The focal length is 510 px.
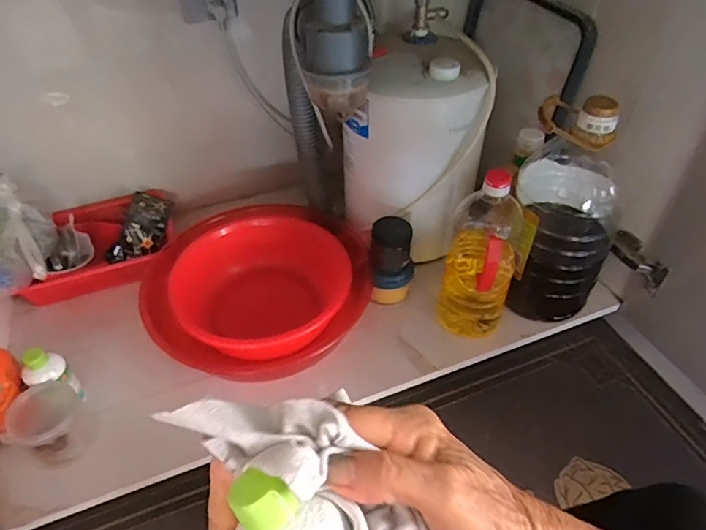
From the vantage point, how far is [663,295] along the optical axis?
0.77 m

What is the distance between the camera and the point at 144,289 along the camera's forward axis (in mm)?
769

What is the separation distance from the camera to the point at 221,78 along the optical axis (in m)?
0.92

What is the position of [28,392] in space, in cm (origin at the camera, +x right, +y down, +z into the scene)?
(-41.5, 16.3, 65.0)

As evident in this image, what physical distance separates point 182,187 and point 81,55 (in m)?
0.28

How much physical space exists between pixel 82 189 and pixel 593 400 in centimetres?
100.0

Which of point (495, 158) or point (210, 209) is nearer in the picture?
point (495, 158)

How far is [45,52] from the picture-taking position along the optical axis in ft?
2.81

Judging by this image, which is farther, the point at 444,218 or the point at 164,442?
the point at 444,218

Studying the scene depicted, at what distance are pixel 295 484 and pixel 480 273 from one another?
57.4 centimetres

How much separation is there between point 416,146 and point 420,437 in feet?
1.97

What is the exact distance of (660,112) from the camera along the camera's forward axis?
83.6cm

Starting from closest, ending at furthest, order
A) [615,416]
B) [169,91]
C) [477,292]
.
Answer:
[477,292], [615,416], [169,91]

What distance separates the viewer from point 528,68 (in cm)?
85.1

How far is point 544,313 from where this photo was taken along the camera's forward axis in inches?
32.23

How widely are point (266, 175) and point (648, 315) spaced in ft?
2.37

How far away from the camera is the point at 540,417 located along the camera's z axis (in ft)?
2.81

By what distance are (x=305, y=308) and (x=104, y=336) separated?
32.4cm

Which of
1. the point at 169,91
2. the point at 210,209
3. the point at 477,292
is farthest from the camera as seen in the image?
the point at 210,209

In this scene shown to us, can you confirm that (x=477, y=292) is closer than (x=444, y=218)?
Yes

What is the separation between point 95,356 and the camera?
2.632ft

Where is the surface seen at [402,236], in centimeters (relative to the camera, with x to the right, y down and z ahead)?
(7.7, -4.5, 79.6)

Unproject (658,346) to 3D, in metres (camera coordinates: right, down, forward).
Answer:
(0.484, 0.129, 0.803)
